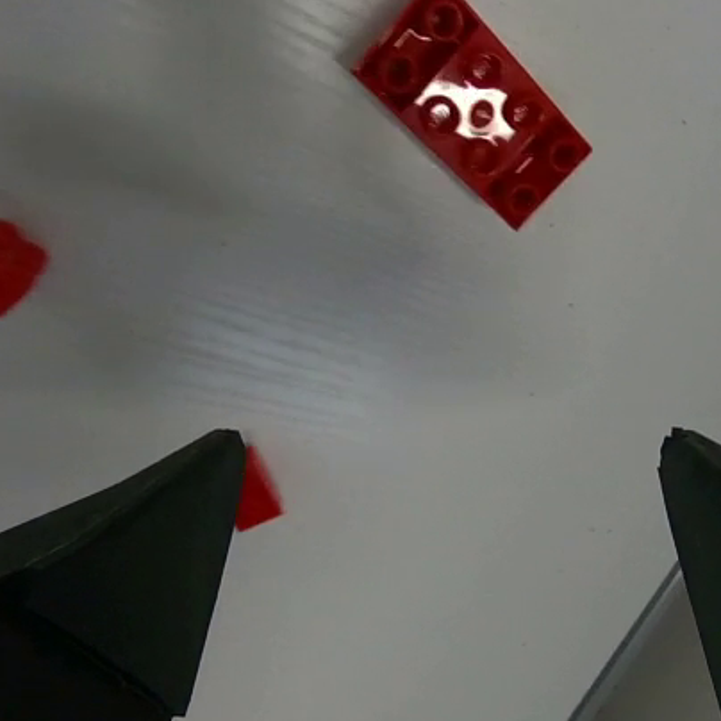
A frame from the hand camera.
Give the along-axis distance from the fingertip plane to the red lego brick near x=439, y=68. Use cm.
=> 8.7 centimetres
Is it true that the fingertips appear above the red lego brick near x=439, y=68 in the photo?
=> no
